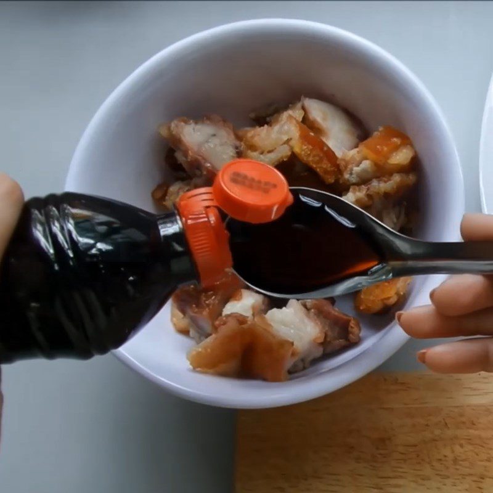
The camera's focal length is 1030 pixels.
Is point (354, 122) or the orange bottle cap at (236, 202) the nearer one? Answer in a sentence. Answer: Between point (354, 122) and the orange bottle cap at (236, 202), the one more in the foreground is the orange bottle cap at (236, 202).
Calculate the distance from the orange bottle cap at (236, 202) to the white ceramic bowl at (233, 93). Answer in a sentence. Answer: The orange bottle cap at (236, 202) and the white ceramic bowl at (233, 93) are 0.141 m apart.
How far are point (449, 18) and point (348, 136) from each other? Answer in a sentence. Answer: Measured point to point, point (449, 18) and point (348, 136) are 0.114 m apart.
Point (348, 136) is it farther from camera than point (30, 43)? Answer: No
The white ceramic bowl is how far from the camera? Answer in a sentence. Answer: Measured from the camera, the white ceramic bowl is 0.480 m away.
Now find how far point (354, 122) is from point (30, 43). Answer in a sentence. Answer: The segment joining point (30, 43) and point (354, 122) has a length of 0.196 m.
